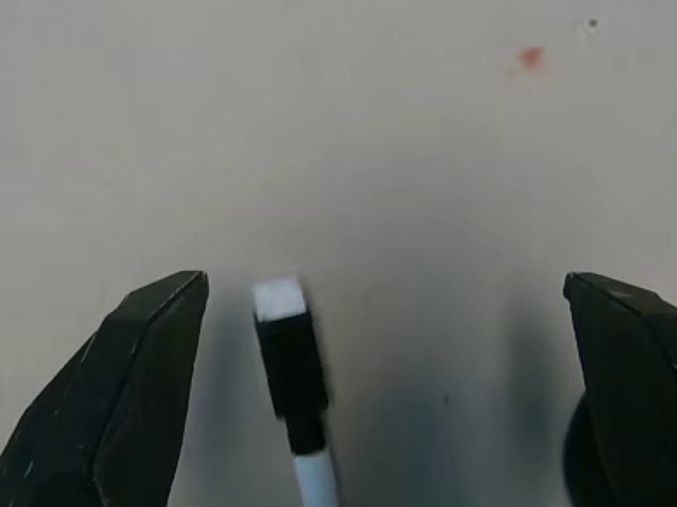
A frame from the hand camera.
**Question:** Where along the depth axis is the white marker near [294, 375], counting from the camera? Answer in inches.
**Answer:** Its depth is about 6.2 inches.

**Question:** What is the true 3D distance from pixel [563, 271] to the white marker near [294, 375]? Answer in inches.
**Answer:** It's about 2.9 inches.

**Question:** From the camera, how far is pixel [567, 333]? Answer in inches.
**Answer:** Close to 6.9 inches.

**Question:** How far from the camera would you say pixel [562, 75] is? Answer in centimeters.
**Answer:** Roughly 16.8 centimeters.

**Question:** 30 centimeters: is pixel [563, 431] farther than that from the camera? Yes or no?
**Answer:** no

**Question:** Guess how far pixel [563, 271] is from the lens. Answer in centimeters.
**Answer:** Roughly 17.4 centimeters from the viewpoint.

